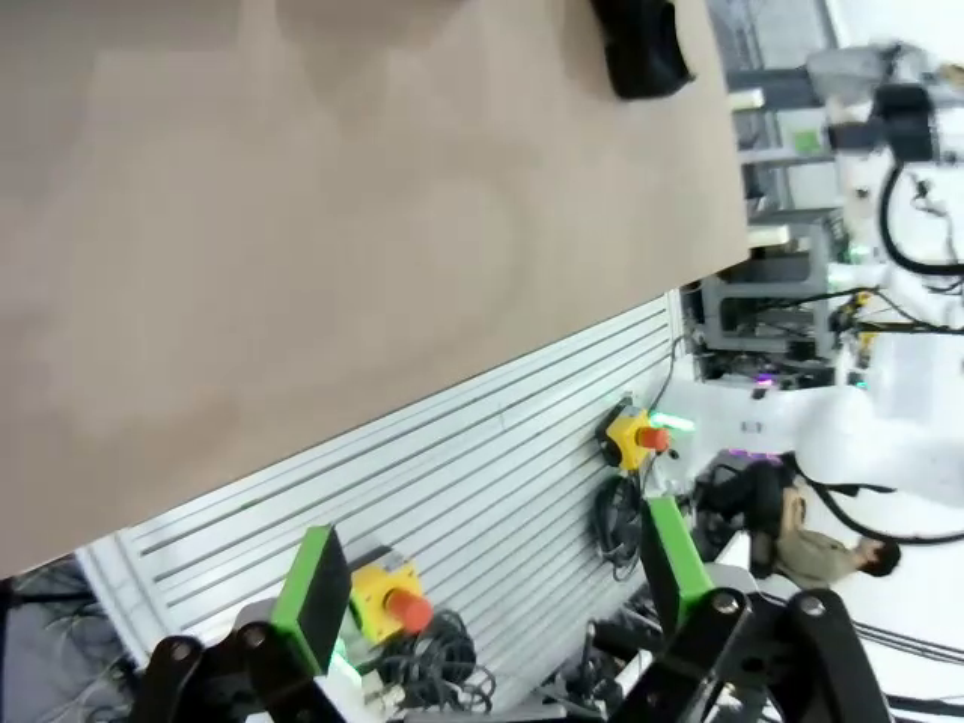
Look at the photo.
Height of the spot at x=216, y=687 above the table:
259 mm
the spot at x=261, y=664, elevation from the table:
267 mm
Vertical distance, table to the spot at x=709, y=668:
340 mm
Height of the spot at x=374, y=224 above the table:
0 mm
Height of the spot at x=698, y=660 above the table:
337 mm
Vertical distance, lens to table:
369 mm
